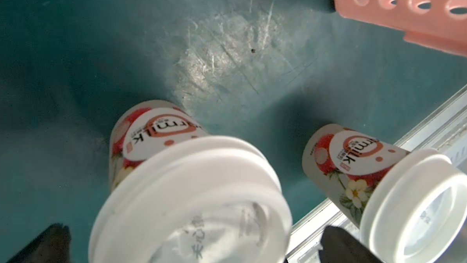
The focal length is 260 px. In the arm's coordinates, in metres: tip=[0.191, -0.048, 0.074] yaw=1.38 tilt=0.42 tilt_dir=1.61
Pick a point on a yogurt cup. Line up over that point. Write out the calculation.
Yogurt cup: pixel (404, 194)
Spot straight below the gripper: (151, 146)
Gap right in the image ~ 0.116 m
Gap up in the image ~ -0.016 m
Image right, in the arm's axes = (cos(yaw), sin(yaw)) = (cos(1.38), sin(1.38)) = (0.190, 0.982)
Image up, in the arm's axes = (-sin(yaw), cos(yaw)) = (-0.982, 0.190)
Move = gap right * image right + gap up * image up = 0.116 * (0.190, 0.982) + (-0.016) * (-0.982, 0.190) = (0.038, 0.111) m
Goal = tip + move = (0.191, -0.048) + (0.038, 0.111) = (0.229, 0.063) m
Length of the move = sqrt(0.038**2 + 0.111**2) = 0.117 m
Lined up before moving (within 0.02 m)? 0.117 >= 0.02, so no
